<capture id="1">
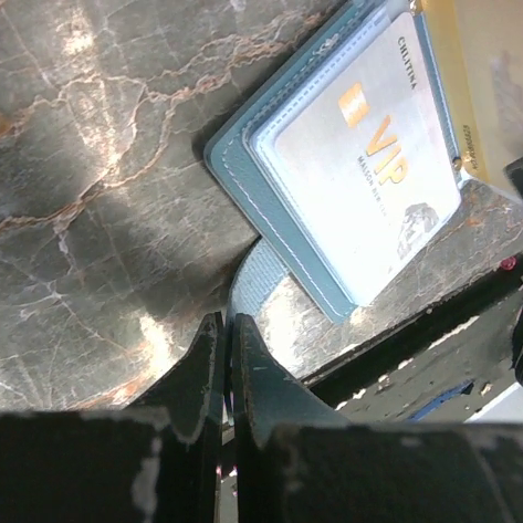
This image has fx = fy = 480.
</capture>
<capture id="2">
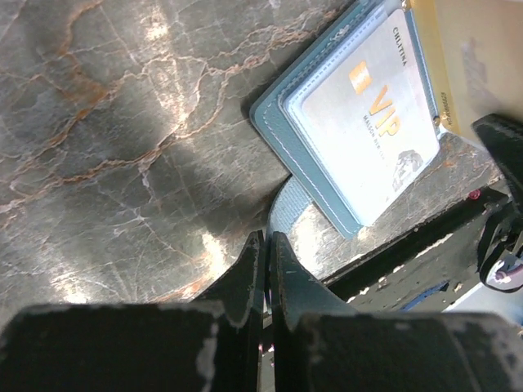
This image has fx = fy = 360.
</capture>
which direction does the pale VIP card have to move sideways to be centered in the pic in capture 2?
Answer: left
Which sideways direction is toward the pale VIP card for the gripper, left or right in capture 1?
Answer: right
